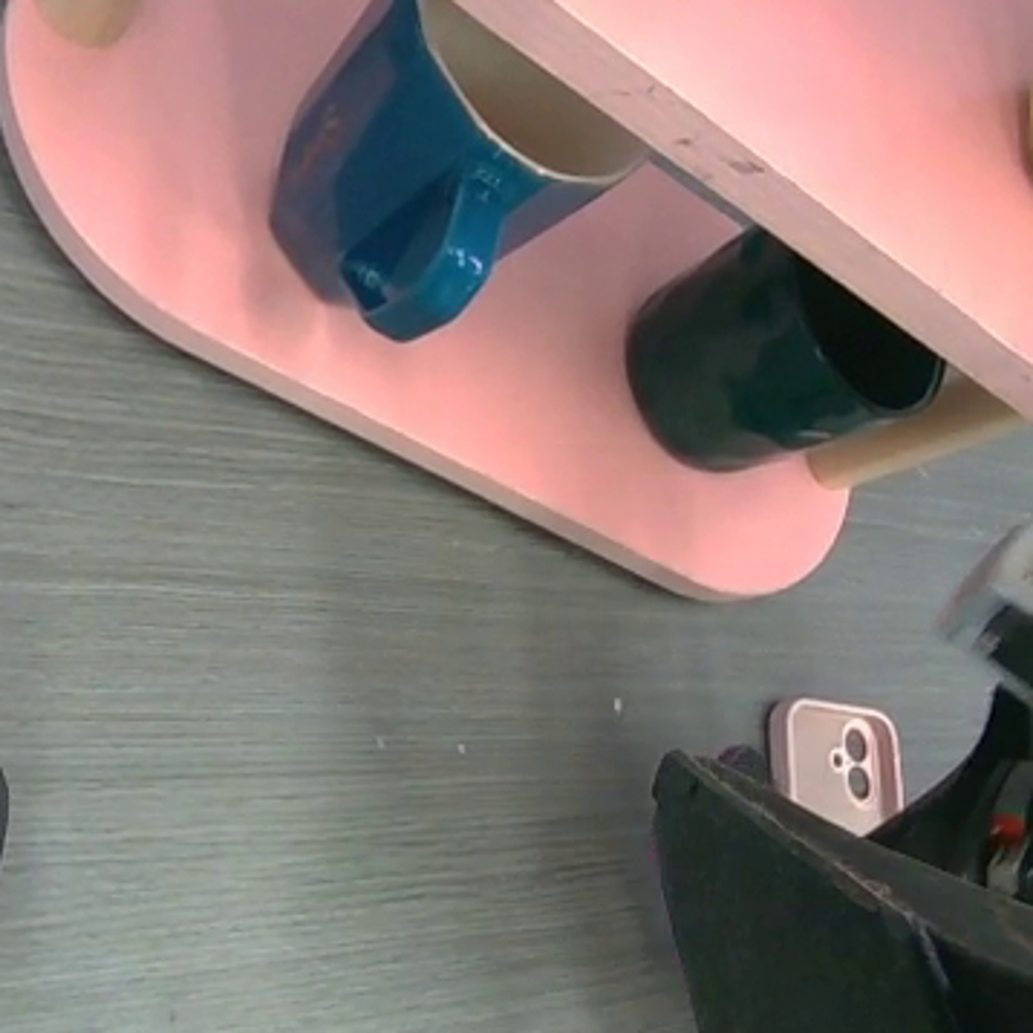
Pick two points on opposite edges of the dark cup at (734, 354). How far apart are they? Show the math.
Actual span: about 9.1 cm
Opposite edges: (655, 296), (846, 435)
Span in the image = sqrt((846 - 655)^2 + (435 - 296)^2) = 236 px
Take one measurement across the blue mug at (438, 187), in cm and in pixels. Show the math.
Actual span: about 7.7 cm
Opposite edges: (313, 92), (517, 248)
Span in the image = sqrt((517 - 313)^2 + (248 - 92)^2) = 257 px
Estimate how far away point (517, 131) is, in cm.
28.8
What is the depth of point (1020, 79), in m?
0.31
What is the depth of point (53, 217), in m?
0.35
